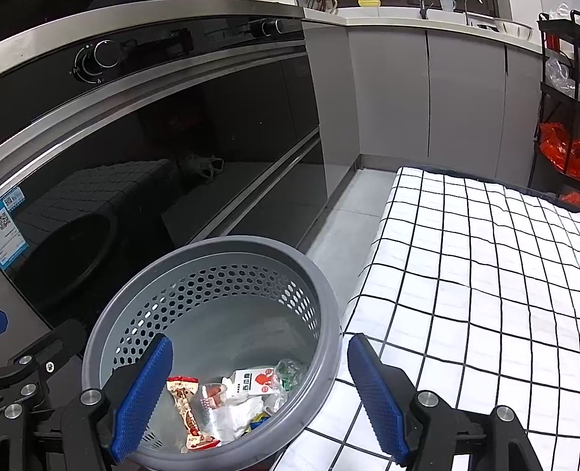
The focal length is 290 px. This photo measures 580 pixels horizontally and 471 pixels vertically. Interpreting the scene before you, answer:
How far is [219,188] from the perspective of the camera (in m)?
0.529

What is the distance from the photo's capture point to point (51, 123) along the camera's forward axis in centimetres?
22.7

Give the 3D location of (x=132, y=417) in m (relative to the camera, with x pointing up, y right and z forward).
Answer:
(-0.052, -0.045, 0.063)

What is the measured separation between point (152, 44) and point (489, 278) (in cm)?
53.4

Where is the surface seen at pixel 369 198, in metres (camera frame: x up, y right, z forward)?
(0.168, 0.350, 1.236)

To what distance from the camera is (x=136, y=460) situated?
0.479 ft

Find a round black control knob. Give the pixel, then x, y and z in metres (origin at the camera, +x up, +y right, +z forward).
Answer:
[101, 55], at (0.220, -0.206, 0.236)

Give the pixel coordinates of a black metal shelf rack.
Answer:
[574, 101]

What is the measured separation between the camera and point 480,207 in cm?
37.2

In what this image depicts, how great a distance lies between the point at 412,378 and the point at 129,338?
319 mm

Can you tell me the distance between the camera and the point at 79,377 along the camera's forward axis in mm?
289

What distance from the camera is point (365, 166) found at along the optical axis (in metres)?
1.456

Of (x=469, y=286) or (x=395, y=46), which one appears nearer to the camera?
(x=469, y=286)

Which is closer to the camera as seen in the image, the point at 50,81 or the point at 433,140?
the point at 50,81

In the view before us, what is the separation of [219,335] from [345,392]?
10.47 inches

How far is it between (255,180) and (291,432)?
0.541 metres

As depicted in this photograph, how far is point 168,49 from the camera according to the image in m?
0.354

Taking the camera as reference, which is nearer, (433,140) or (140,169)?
(140,169)

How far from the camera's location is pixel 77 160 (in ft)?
0.894

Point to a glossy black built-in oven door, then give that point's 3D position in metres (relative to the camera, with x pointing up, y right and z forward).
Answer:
(145, 175), at (0.091, -0.203, 0.373)
